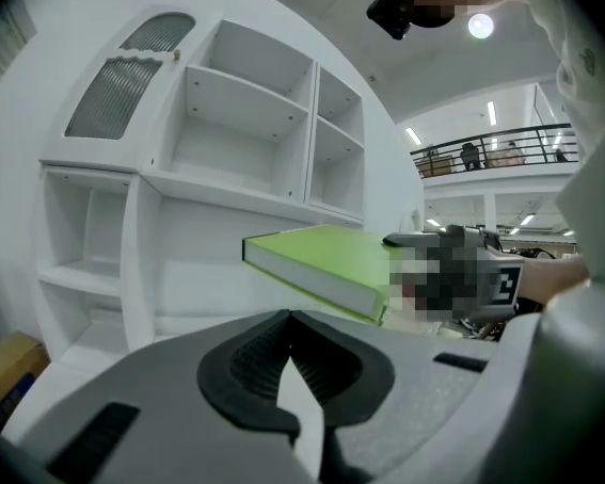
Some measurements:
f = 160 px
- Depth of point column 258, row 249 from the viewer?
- 6.7 in
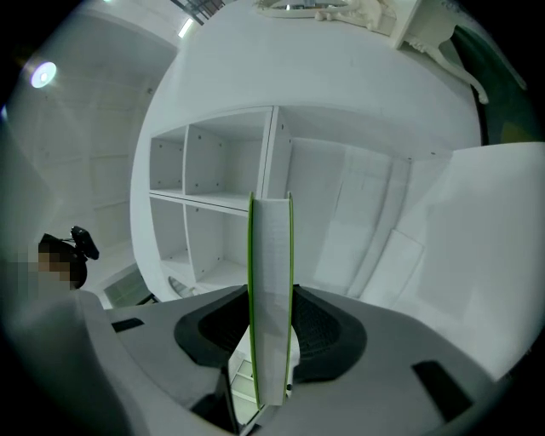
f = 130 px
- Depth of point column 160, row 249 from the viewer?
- 23.5 in
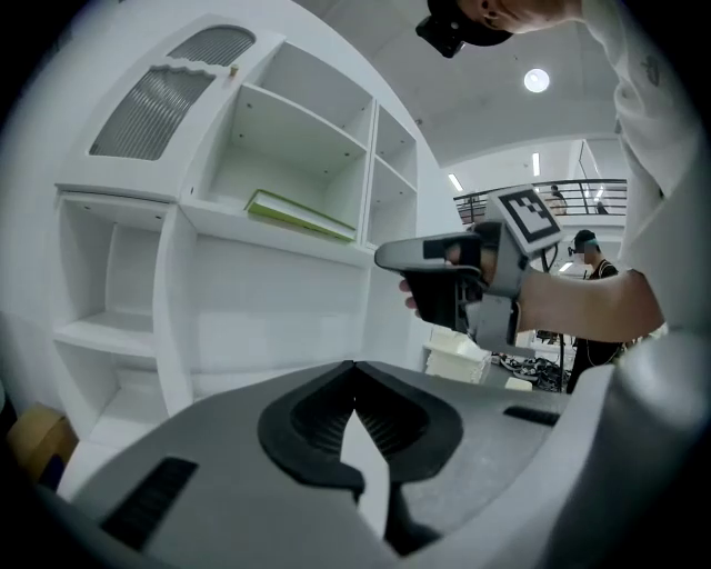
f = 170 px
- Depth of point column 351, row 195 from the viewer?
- 18.5 in
